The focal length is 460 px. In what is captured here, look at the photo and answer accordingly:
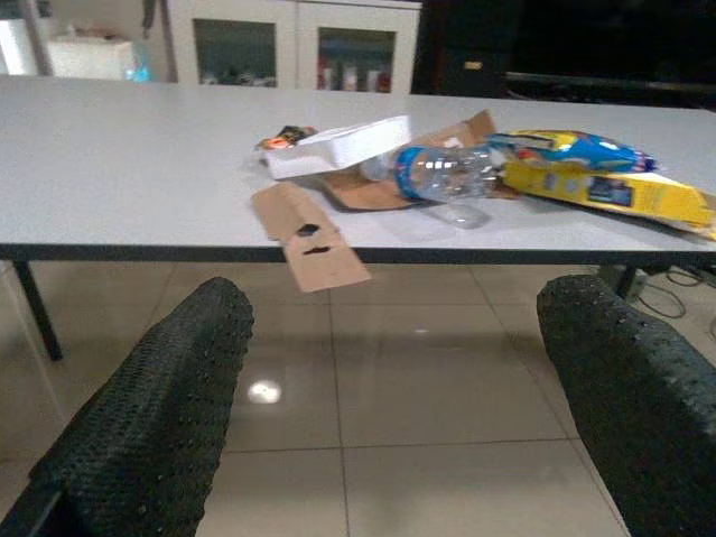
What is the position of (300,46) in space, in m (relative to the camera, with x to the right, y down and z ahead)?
(-0.164, -0.633, 1.303)

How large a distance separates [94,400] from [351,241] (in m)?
0.328

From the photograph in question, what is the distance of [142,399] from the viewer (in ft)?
0.202

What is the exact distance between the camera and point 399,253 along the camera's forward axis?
1.258ft

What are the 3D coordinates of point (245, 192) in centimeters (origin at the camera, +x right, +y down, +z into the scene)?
(-11.1, -7.5, 45.2)

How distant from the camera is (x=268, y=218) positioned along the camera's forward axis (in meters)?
0.400

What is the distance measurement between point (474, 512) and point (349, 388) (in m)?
0.381

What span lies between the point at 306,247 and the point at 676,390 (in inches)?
12.53

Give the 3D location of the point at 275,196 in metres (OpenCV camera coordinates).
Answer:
(-0.077, -0.066, 0.425)

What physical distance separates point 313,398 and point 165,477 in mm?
1050

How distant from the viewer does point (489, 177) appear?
41.5 cm

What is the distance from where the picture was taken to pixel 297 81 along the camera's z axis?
1.349 metres

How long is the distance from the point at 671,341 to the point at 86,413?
84mm

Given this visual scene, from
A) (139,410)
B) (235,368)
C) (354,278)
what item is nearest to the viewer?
(139,410)

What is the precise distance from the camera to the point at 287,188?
0.432m

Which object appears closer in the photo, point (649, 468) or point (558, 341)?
point (649, 468)

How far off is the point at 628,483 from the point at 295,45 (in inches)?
55.79

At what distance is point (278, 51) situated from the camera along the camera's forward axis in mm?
1301

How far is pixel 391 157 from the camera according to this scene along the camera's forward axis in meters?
0.491

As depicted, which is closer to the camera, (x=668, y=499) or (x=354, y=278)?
(x=668, y=499)

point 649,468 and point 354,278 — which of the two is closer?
point 649,468

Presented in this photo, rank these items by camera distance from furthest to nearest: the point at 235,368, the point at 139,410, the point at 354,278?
the point at 354,278, the point at 235,368, the point at 139,410

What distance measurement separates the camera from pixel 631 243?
0.410m
